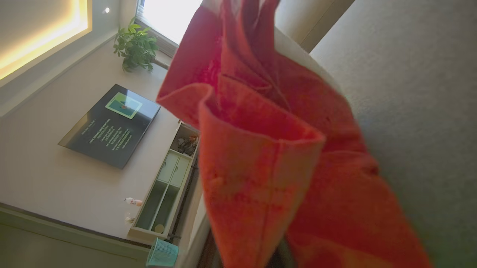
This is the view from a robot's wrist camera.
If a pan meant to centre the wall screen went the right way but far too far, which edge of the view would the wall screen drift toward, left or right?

right

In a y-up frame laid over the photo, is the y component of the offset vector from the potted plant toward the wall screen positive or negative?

negative

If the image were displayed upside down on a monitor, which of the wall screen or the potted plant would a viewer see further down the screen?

the potted plant

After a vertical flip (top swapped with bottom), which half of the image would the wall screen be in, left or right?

left

